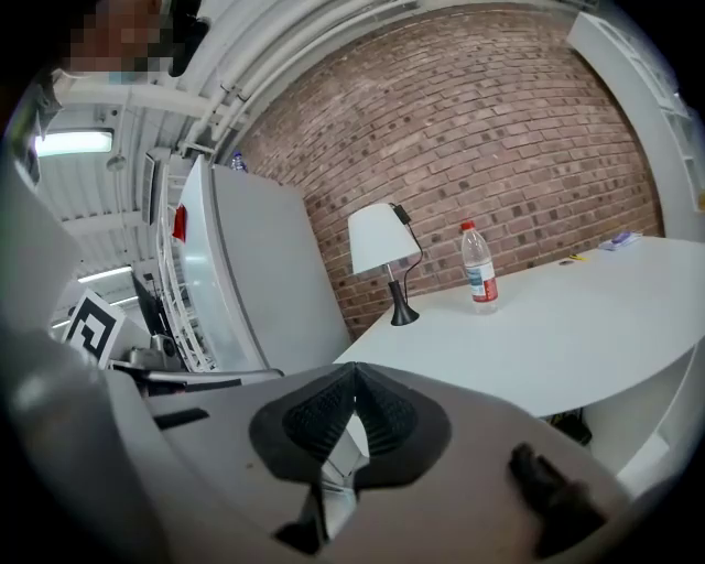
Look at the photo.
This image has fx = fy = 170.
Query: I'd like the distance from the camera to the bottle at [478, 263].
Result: 0.330 m
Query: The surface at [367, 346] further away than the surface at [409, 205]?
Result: No
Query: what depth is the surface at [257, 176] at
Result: 0.629 m
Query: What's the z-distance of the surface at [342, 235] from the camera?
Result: 0.901 m
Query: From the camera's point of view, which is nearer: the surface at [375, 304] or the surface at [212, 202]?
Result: The surface at [212, 202]
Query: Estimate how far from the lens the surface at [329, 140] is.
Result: 0.814 m
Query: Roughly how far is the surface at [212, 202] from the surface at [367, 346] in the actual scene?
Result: 0.685 m
